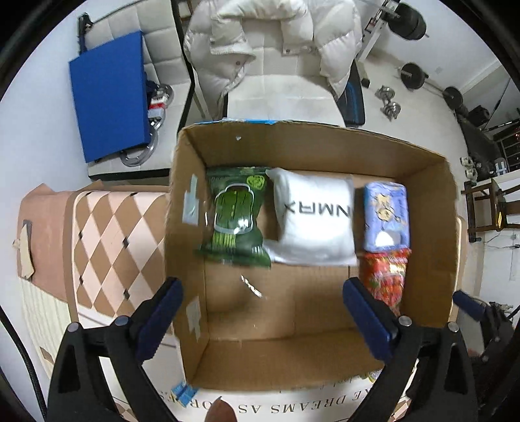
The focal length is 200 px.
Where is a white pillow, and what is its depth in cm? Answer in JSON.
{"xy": [313, 207], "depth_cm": 20.4}
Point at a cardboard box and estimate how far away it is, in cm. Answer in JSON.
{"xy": [293, 337], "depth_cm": 24.1}
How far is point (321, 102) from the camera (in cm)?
61.3
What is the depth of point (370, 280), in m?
0.23
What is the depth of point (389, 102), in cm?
102.8
